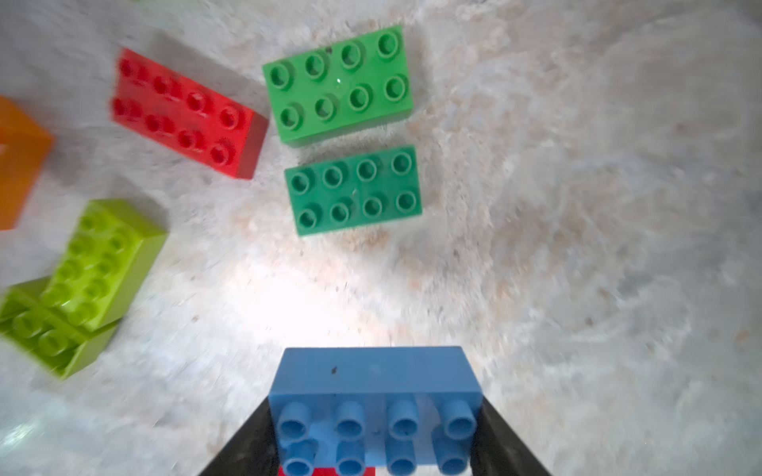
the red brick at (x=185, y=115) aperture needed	0.04 metres
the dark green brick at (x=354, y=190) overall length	0.07 metres
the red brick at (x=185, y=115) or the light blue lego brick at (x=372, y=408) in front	the light blue lego brick
